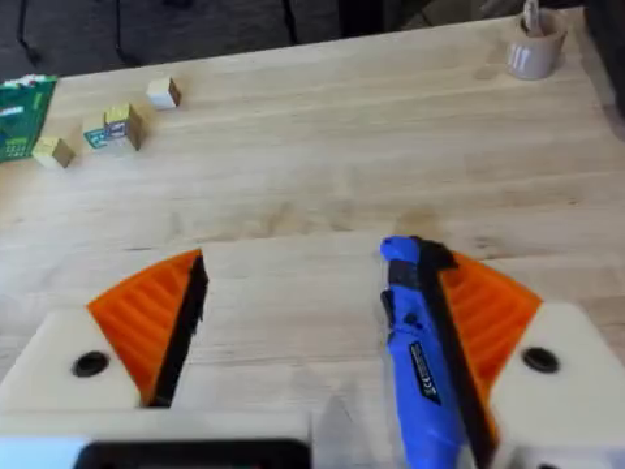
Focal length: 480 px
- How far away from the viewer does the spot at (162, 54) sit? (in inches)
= 74.0
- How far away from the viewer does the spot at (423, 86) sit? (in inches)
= 23.4
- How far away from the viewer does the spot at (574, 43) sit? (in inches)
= 23.3
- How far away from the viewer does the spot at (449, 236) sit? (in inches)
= 19.2
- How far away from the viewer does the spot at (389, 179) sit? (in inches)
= 21.0
